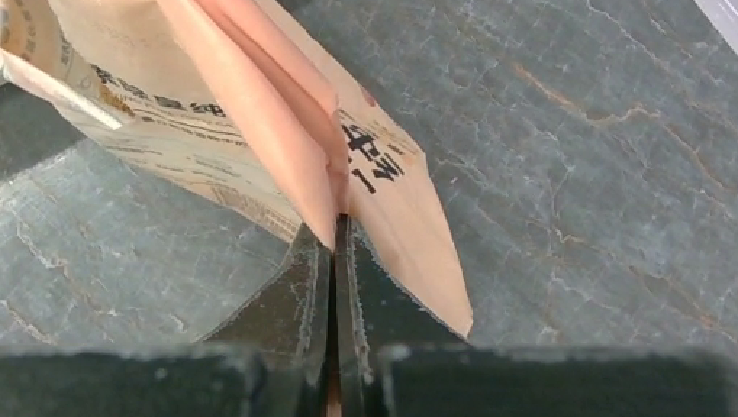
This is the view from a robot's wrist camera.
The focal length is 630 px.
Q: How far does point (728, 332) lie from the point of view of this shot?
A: 48.4 centimeters.
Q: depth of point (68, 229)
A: 41.2 centimeters.
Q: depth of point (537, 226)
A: 46.8 centimeters.
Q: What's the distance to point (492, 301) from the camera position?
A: 45.6 centimeters.
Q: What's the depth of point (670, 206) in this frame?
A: 48.8 centimeters.
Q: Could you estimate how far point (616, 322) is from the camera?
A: 47.0 centimeters.
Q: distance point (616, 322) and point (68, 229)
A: 39.2 centimeters.
